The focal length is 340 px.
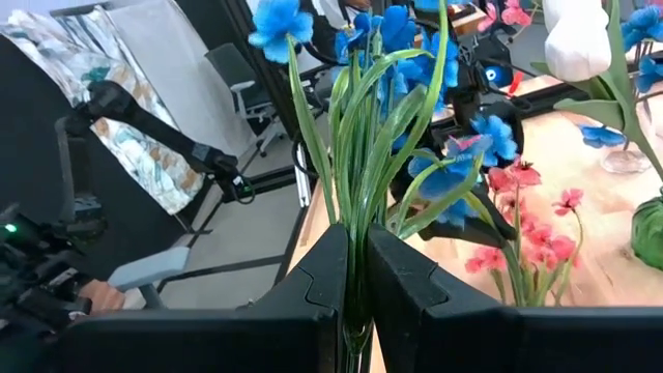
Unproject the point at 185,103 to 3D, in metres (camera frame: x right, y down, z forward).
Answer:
(-1.329, -0.744, 3.125)

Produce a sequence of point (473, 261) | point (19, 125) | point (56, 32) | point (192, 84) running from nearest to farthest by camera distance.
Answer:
point (473, 261) < point (19, 125) < point (56, 32) < point (192, 84)

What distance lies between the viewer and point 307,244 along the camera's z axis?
0.615 meters

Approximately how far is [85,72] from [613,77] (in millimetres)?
2798

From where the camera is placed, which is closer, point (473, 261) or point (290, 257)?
point (473, 261)

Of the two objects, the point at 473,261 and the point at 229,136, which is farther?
the point at 229,136

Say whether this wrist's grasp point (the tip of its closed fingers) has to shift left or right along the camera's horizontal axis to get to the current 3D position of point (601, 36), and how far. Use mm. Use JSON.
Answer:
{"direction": "right", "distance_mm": 148}

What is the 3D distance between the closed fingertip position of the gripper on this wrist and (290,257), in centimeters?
51.4

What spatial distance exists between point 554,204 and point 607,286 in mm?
138

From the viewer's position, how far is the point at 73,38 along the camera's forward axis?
224.6 centimetres

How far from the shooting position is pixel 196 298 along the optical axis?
2.042 m

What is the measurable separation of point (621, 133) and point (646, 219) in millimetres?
122

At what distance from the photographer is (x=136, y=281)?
2.941ft

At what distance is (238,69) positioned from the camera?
3.252 meters

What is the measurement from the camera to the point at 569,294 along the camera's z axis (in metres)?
0.354

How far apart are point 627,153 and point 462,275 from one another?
0.297 metres

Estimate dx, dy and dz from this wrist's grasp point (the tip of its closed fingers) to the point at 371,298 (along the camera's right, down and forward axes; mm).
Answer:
(1, 14, -15)

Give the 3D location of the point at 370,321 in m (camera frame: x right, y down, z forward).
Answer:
(0.013, 0.043, 0.105)

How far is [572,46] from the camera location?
19.5cm

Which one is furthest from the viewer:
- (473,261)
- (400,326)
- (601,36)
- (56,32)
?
(56,32)

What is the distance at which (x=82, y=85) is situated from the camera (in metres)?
2.191

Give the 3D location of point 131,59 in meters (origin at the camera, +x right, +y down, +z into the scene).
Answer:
(-1.568, -0.978, 2.650)

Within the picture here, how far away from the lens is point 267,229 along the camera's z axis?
2353mm

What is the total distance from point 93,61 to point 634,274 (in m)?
2.942

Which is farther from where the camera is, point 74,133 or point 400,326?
point 74,133

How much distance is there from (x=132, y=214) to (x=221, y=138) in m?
1.325

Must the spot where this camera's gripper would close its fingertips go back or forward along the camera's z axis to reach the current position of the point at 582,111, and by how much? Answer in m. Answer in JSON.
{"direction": "forward", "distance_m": 0.126}
